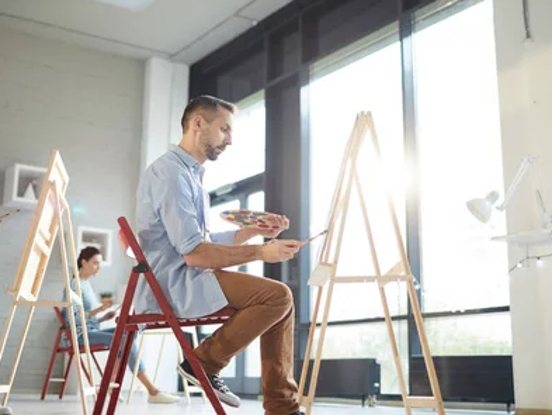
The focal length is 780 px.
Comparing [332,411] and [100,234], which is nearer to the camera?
[332,411]

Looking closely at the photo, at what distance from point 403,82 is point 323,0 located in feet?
4.37

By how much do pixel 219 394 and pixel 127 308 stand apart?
43cm

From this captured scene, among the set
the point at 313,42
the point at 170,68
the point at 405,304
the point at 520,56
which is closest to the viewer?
the point at 520,56

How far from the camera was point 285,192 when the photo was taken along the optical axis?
6.51 m

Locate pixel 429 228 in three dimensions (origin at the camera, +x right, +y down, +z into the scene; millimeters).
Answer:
(990, 136, 5132)

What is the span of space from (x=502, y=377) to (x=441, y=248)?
90 cm

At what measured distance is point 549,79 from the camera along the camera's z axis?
4096 mm

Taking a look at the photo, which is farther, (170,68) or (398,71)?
(170,68)

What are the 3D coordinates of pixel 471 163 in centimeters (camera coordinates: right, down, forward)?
(121, -27, 491)

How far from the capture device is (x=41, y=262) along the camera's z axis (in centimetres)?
358

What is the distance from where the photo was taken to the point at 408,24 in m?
5.48

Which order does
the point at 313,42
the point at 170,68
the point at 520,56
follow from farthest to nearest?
the point at 170,68
the point at 313,42
the point at 520,56

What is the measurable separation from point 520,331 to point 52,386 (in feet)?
14.0

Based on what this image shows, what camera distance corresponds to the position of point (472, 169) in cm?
489

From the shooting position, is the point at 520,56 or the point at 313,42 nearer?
the point at 520,56

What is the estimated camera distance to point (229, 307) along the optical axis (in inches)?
105

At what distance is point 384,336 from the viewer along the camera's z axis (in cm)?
539

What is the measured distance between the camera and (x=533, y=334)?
158 inches

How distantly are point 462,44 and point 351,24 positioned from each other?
117 centimetres

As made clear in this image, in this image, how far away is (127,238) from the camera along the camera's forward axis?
267 cm

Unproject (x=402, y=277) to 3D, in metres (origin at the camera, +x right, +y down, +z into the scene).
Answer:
(0.43, 0.24, 2.68)

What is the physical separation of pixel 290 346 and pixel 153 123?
5.15 metres
